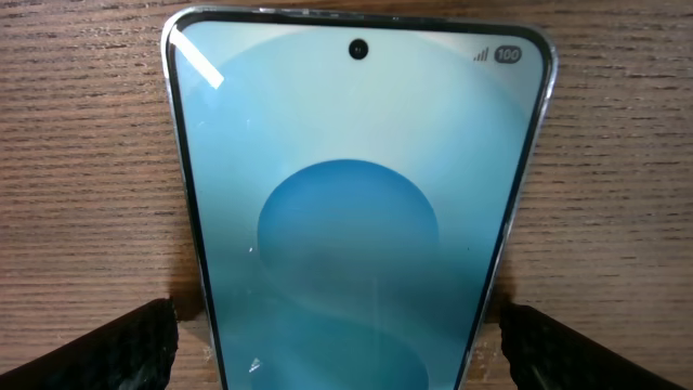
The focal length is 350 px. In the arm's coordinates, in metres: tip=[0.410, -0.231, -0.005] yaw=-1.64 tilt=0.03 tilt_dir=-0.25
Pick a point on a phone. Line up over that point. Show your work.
Phone: at (357, 118)
Spot straight below the gripper: (343, 320)
Gap right in the picture: about 0.002 m
Gap up in the picture: about 0.055 m
Picture right, in the arm's axes = (cos(yaw), sin(yaw)) = (cos(-1.64), sin(-1.64)) = (-0.069, -0.998)
Picture up, in the arm's axes = (-sin(yaw), cos(yaw)) = (0.998, -0.069)
Move = gap right * picture right + gap up * picture up = 0.002 * (-0.069, -0.998) + 0.055 * (0.998, -0.069) = (0.055, -0.006) m
Target = tip + move = (0.410, -0.231) + (0.055, -0.006) = (0.465, -0.237) m
Length of the move = sqrt(0.055^2 + (-0.006)^2) = 0.055 m
Lined up before moving (within 0.02 m)? 0.055 >= 0.02, so no
